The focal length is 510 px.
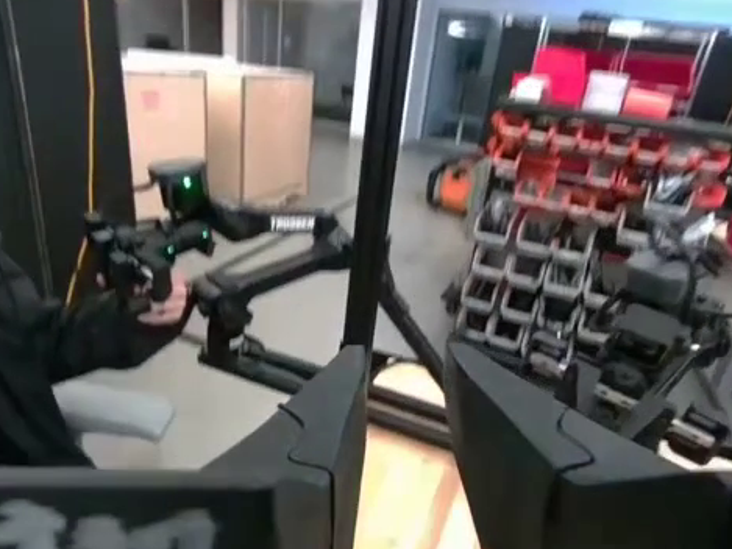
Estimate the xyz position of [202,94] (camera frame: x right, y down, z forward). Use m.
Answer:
(-1.109, -1.217, 3.381)

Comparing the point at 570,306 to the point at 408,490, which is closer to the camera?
the point at 408,490

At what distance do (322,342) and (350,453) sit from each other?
2437mm

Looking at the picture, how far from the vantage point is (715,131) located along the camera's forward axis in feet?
5.847

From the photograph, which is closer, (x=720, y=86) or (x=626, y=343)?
(x=626, y=343)

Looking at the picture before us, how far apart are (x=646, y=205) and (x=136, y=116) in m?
2.738

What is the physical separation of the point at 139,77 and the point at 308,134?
1608mm

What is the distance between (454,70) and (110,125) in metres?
3.677

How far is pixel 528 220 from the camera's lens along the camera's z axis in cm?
216.4

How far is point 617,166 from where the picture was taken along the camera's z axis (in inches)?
77.09

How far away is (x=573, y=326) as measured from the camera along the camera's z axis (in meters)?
2.163

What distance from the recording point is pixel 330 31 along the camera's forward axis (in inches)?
199.33

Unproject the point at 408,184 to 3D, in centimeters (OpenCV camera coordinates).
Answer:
(42.8, -92.0, 520.1)

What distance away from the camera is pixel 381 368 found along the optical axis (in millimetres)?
882

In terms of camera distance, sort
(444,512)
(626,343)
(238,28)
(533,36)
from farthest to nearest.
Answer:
(238,28), (533,36), (444,512), (626,343)

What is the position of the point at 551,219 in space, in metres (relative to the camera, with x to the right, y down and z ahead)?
(0.771, -0.230, 2.113)

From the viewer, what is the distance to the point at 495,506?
77mm

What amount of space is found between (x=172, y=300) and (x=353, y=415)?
71.7cm

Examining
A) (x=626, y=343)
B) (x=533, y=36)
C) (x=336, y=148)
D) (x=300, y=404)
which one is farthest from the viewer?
(x=336, y=148)

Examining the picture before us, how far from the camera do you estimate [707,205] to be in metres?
1.845

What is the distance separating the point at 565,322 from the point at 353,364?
2282 mm

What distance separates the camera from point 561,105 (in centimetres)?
199.7

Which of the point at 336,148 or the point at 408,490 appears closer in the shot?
the point at 408,490
